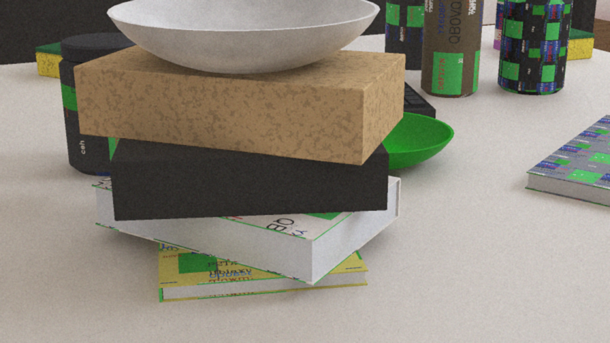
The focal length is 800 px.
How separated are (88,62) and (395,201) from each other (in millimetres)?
241

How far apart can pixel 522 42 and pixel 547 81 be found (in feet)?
0.186

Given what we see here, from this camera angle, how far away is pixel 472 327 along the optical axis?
47.0 centimetres

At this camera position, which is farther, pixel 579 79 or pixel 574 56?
pixel 574 56

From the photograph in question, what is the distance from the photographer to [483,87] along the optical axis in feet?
3.357

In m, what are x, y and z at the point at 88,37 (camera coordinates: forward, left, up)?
(0.713, 0.194, 0.119)

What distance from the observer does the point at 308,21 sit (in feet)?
1.978

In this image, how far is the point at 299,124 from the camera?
496mm

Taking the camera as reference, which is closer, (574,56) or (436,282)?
(436,282)

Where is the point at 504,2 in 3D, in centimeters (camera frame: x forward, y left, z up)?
(98.0, -24.5, 20.8)

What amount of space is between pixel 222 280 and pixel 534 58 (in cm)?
60.1

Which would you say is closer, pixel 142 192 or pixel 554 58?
pixel 142 192

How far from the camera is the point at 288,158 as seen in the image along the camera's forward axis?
0.509 meters

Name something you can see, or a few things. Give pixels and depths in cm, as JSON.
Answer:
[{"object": "box", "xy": [246, 107], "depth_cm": 50.4}, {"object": "bowl", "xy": [243, 43], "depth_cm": 46.4}]

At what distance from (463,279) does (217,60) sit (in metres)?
0.215

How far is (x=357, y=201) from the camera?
1.717 ft

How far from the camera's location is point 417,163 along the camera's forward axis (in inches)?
28.39

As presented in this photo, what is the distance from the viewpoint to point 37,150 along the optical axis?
30.86 inches
